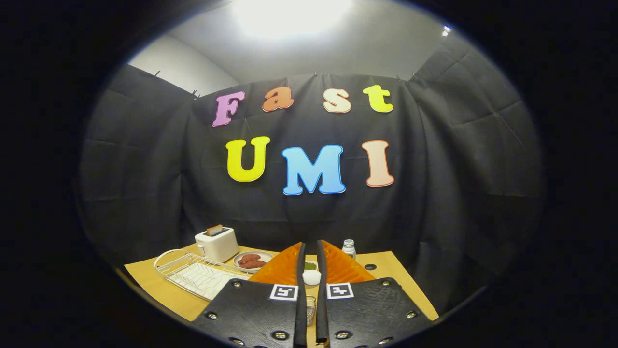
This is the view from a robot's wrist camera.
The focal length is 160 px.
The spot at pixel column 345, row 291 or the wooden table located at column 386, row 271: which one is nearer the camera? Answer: The spot at pixel column 345, row 291
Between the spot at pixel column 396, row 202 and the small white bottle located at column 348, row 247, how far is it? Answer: 467 millimetres
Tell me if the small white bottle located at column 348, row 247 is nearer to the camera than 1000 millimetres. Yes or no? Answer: Yes
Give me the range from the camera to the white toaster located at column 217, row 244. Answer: 550 millimetres
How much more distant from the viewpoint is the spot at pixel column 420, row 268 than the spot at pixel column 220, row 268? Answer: 122 millimetres
